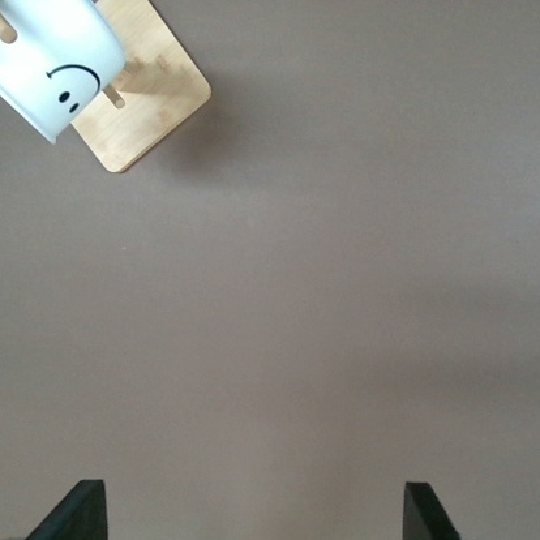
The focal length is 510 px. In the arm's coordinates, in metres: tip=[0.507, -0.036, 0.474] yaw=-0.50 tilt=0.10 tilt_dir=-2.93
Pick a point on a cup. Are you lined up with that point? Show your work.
Cup: pixel (64, 58)
Going straight down, the gripper lands at: (307, 309)
Error right in the picture ≈ -0.149 m
Error up in the picture ≈ 0.209 m
Picture right, in the arm's axes = (cos(yaw), sin(yaw)) = (cos(-0.50), sin(-0.50)) = (0.878, -0.479)
Picture up, in the arm's axes = (-sin(yaw), cos(yaw)) = (0.479, 0.878)
Move = error right * picture right + error up * picture up = -0.149 * (0.878, -0.479) + 0.209 * (0.479, 0.878) = (-0.031, 0.255) m
Target = tip + move = (0.507, -0.036) + (-0.031, 0.255) = (0.476, 0.219) m
Length of the move = sqrt((-0.031)^2 + 0.255^2) = 0.257 m
Lined up (within 0.02 m)? 0.257 >= 0.02, so no
